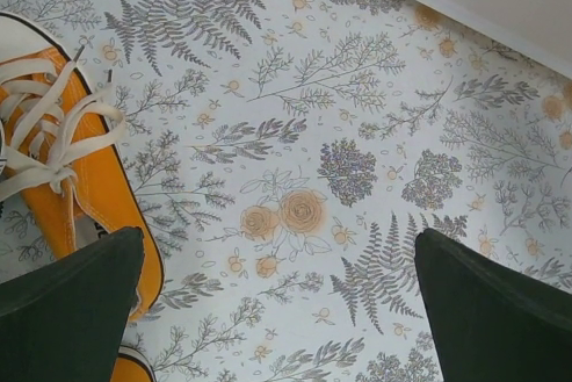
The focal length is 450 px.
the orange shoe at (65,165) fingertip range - 205mm
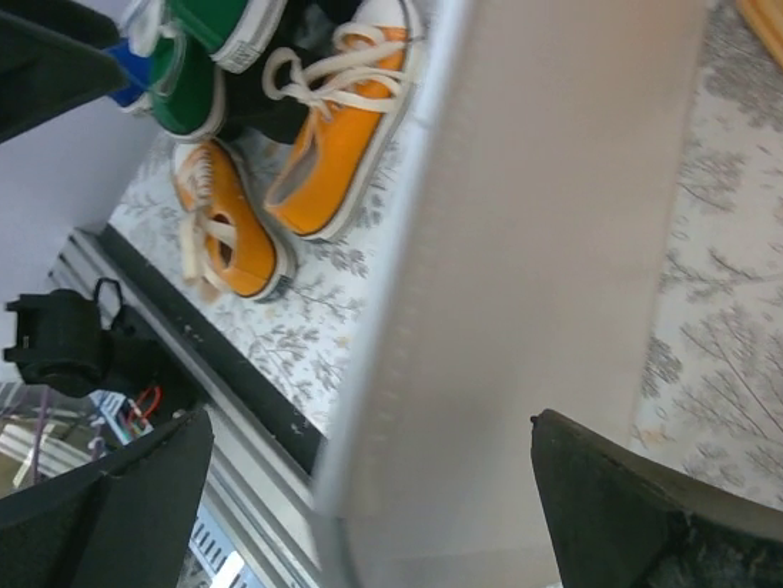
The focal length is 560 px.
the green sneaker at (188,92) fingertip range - 450mm
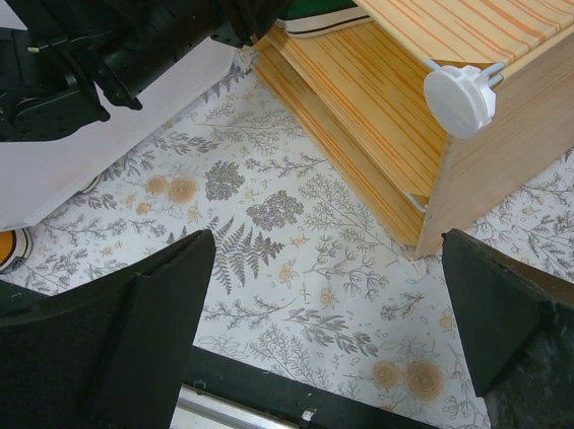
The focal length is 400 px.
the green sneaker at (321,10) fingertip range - 336mm
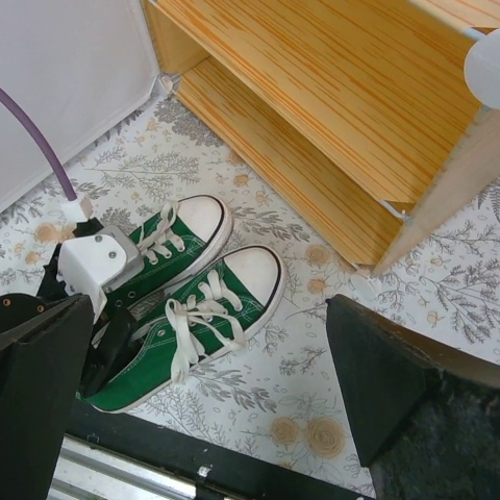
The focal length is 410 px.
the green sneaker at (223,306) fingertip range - 286mm
